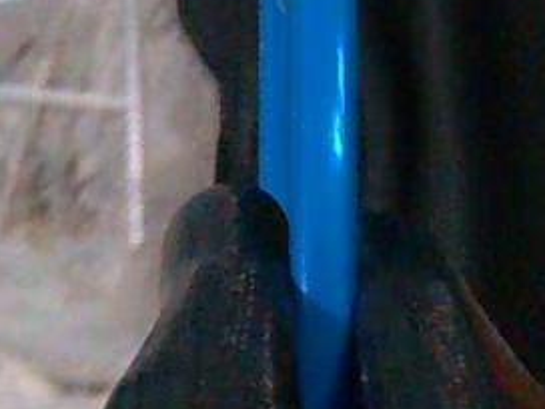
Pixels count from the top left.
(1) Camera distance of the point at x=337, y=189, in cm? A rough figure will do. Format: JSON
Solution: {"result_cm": 7}
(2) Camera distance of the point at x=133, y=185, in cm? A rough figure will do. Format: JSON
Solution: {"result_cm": 100}
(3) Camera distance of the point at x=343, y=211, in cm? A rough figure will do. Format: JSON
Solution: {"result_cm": 7}
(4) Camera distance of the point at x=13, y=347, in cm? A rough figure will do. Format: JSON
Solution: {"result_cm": 95}
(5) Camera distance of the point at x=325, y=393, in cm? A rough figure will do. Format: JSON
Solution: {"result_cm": 7}
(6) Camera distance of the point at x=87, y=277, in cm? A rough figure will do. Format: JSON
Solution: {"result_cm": 101}
